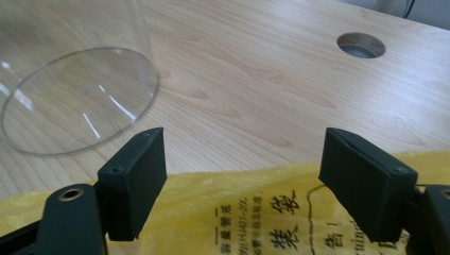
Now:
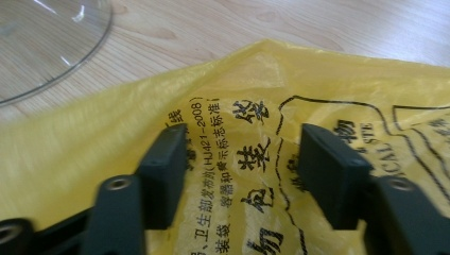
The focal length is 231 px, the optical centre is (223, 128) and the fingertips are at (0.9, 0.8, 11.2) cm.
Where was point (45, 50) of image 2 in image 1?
[112, 107]
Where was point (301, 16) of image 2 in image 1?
[303, 79]
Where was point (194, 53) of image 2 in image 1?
[222, 110]
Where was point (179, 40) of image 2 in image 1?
[210, 100]
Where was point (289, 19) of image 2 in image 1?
[293, 81]
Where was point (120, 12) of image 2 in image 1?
[164, 75]
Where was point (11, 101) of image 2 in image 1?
[92, 147]
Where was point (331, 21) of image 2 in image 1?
[326, 83]
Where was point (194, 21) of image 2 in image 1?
[221, 83]
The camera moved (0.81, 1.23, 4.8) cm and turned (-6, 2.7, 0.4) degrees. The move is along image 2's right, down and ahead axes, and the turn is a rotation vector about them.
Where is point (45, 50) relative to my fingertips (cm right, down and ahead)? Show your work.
Same point in image 1: (112, 107)
Lens distortion: small
Without the rotation = (112, 107) rotated by (6, -2.7, -0.4) degrees = (96, 82)
Parallax in x = 96 − 45 = 51 px
Pixels from centre = 96 − 223 = -127 px
Depth = (focal length × move right − pixels from centre × move ahead) / parallax = (231 × 0.81 − (-127) × 4.8) / 51 = (187.11 − (-609.6)) / 51 = 796.71 / 51 = 15.6 cm
Right of the camera ≈ -12.2 cm
Down from the camera ≈ -5.3 cm
Offset = (right, down, depth) − fingertips = (-12.2, -5.3, 15.6) − (0.9, 0.8, 11.2) = (-13.1, -6.1, 4.4) cm
Between the fingers? no
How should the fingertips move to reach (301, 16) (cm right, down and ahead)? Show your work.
Same point in image 1: (303, 79)
Lens distortion: small
Without the rotation = (303, 79) rotated by (6, -2.7, -0.4) degrees = (293, 53)
Parallax in y = 53 − 16 = 37 px
Pixels from centre = 53 − 128 = -75 px
Depth = (focal length × move down − pixels from centre × move ahead) / parallax = (231 × 1.23 − (-75) × 4.8) / 37 = (284.13 − (-360)) / 37 = 644.13 / 37 = 17.4 cm
Right of the camera = (x − centre x) × depth / focal length = (301 − 223) × 17.4 / 231 = 5.9 cm
Down from the camera = (y − centre y) × depth / focal length = (16 − 128) × 17.4 / 231 = -8.4 cm
Offset = (right, down, depth) − fingertips = (5.9, -8.4, 17.4) − (0.9, 0.8, 11.2) = (5.0, -9.2, 6.2) cm
Between the fingers? no
